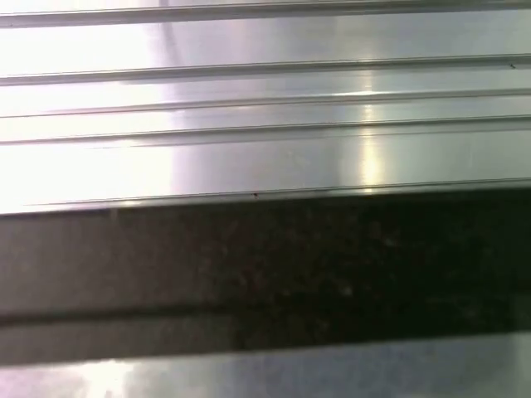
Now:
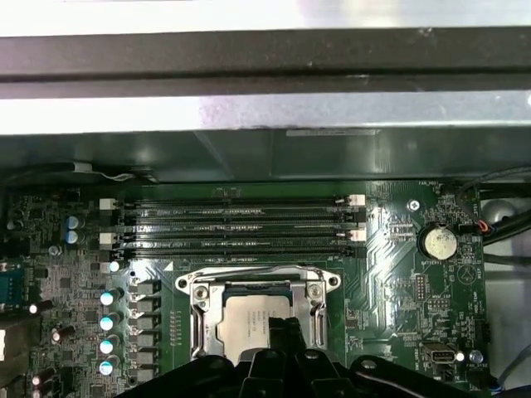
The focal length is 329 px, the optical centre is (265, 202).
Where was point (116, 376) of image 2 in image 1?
out of view
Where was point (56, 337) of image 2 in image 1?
out of view
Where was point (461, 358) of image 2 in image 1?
out of view
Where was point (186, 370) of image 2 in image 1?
on the gripper
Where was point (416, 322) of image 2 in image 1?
out of view
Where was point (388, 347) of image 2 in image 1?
out of view
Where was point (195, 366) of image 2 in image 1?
on the gripper
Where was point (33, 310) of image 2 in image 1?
out of view
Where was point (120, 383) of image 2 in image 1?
out of view
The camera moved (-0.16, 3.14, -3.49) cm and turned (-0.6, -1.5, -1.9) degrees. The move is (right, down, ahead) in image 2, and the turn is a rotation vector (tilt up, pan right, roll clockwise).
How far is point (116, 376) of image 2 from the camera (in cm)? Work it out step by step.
In image 1: out of view, so can't triangulate
Estimated depth: about 20.2 cm
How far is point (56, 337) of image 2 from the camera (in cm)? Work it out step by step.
In image 1: out of view, so can't triangulate
Estimated depth: about 19.2 cm
